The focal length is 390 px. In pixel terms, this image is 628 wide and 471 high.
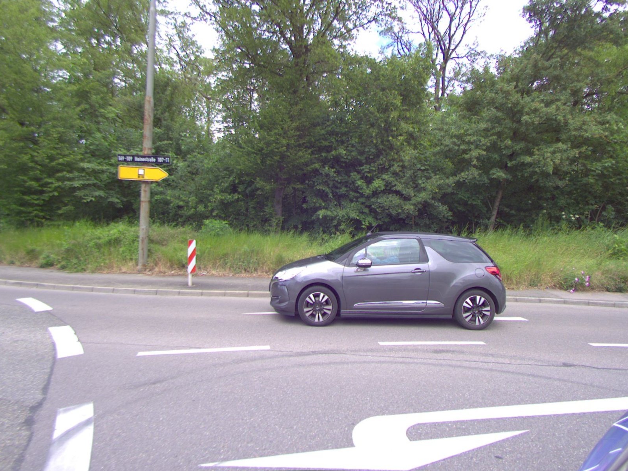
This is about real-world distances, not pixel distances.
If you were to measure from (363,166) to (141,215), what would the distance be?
8.93m

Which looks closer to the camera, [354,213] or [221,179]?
[354,213]

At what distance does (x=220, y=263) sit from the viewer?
10.9 meters

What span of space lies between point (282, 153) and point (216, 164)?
3.64 meters

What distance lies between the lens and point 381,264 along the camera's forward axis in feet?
19.8

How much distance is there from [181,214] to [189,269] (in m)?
7.77

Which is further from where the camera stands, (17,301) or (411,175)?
(411,175)

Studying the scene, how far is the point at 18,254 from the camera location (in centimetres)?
1204

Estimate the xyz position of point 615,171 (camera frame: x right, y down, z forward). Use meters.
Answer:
(10.57, -2.17, 13.68)

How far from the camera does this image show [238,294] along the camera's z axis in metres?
8.51

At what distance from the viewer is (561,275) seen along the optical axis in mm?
9729

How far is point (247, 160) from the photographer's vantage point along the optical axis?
1337cm

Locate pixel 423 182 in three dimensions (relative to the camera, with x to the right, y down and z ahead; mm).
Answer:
(3750, -1752, 13290)

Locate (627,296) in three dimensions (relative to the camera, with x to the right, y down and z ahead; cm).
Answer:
(700, 130, 873)

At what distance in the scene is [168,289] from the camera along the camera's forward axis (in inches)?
336

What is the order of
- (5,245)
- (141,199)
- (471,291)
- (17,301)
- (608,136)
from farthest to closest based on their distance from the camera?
(141,199) → (5,245) → (608,136) → (17,301) → (471,291)

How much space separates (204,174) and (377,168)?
6.59 meters

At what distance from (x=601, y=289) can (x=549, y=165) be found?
381cm

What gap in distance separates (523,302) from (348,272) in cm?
472

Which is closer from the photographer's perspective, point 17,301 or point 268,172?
point 17,301

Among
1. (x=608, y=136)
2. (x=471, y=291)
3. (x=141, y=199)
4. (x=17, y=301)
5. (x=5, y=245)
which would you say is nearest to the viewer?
(x=471, y=291)

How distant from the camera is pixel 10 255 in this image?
40.0 ft

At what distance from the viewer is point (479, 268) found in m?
5.98
